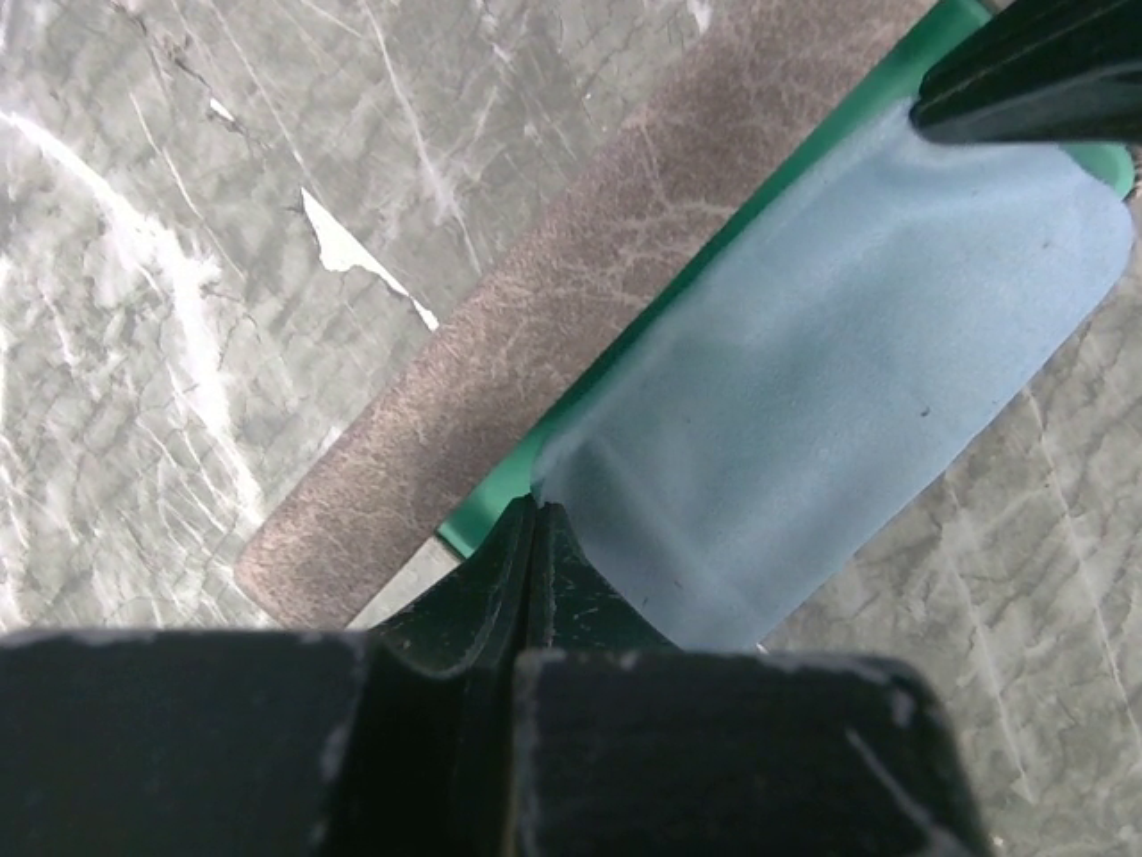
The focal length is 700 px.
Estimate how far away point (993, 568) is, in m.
0.169
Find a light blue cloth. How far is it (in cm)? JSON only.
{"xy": [889, 302], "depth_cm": 14.6}
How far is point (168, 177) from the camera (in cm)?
16.6
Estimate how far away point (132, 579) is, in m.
0.179
